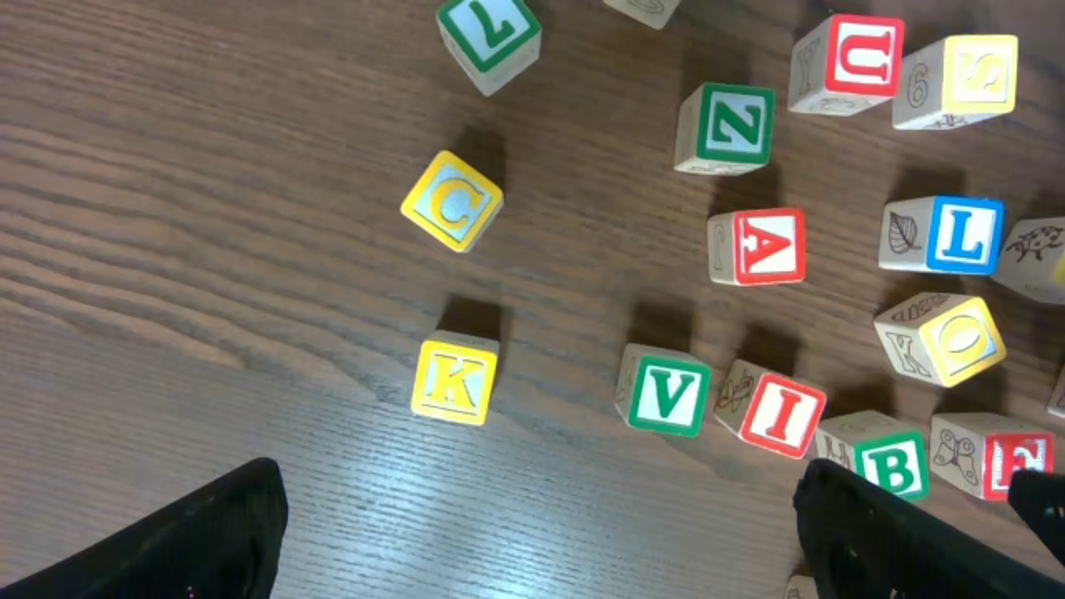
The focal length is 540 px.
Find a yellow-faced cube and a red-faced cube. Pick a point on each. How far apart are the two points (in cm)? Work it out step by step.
Yellow-faced cube: at (453, 205), depth ≈ 20.9 cm
Red-faced cube: at (756, 238), depth ≈ 21.4 cm
Difference across the image ≈ 12.0 cm
Depth difference = 21.4 - 20.9 = 0.5 cm
Total distance = sqrt(difference across the image^2 + depth difference^2) = sqrt(12.0^2 + 0.5^2) = 12.0 cm
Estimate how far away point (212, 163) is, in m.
0.233
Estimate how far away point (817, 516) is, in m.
0.089
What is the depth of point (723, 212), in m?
0.243
